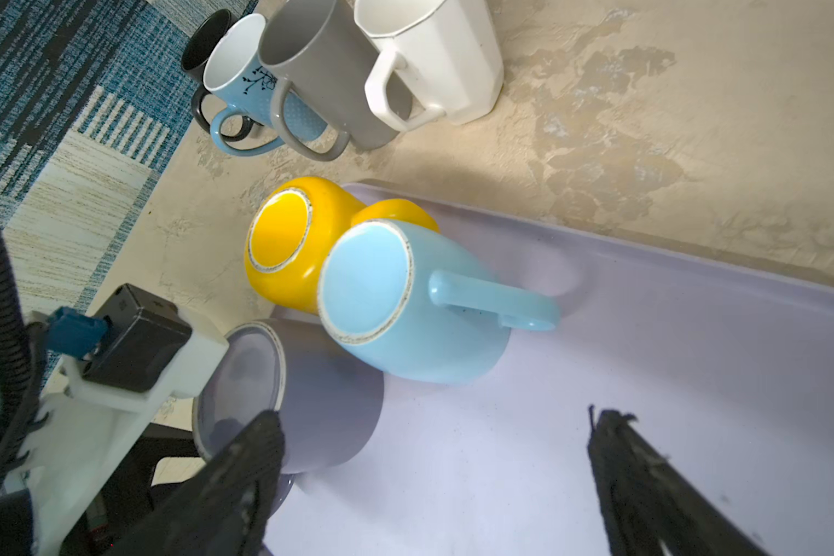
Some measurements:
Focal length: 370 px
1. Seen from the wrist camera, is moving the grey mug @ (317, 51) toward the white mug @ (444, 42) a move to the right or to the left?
right
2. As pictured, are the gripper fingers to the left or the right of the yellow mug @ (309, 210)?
right
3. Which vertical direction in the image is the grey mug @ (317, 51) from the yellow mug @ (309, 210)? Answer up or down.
up
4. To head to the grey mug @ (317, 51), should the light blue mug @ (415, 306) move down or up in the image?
up
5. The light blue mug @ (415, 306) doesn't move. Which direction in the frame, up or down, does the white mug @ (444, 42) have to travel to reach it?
down
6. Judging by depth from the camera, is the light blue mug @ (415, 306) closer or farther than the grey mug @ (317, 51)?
closer
